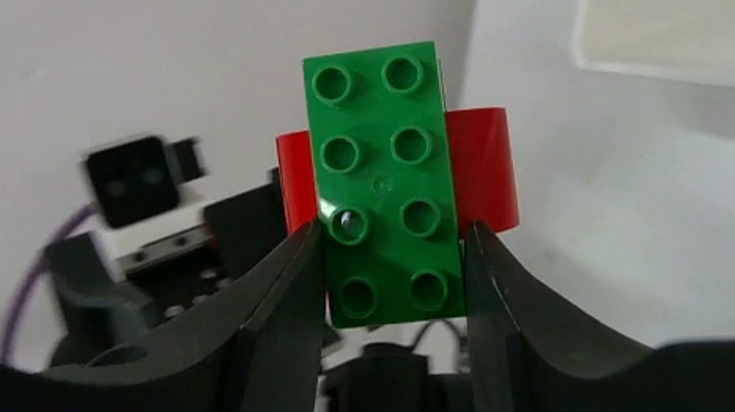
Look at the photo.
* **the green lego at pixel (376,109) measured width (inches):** 1.2
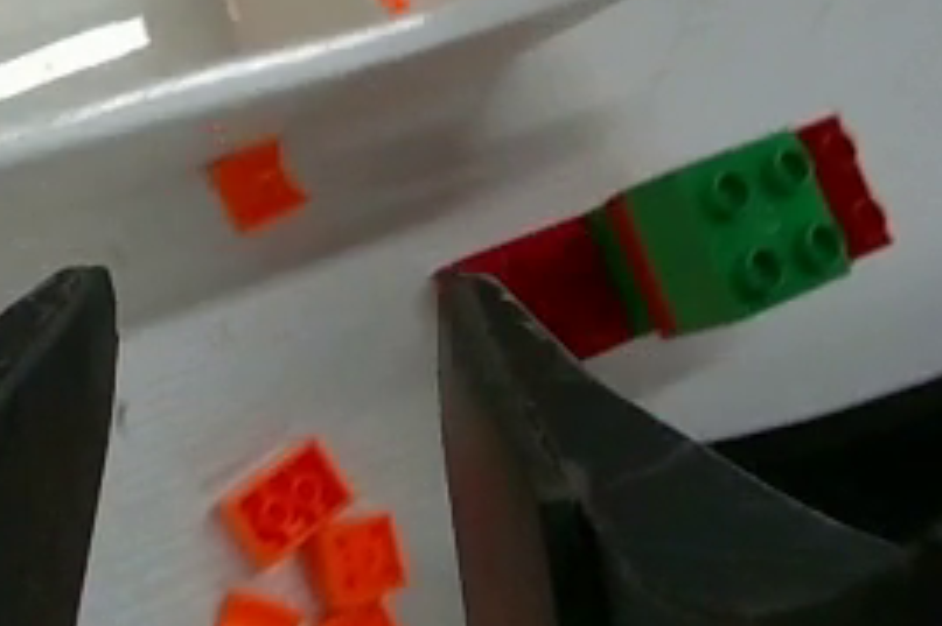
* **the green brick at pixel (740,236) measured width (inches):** 1.4
